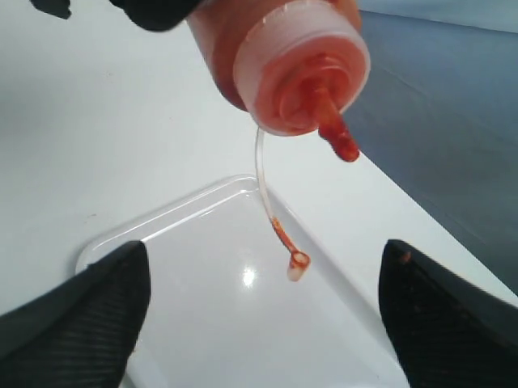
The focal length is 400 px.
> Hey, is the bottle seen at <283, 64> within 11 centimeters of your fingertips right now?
yes
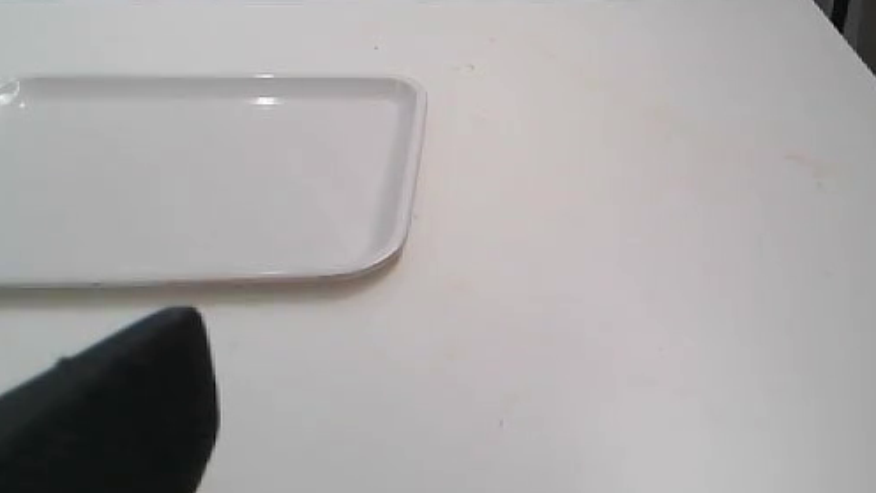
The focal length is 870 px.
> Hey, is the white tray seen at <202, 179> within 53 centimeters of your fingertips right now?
yes
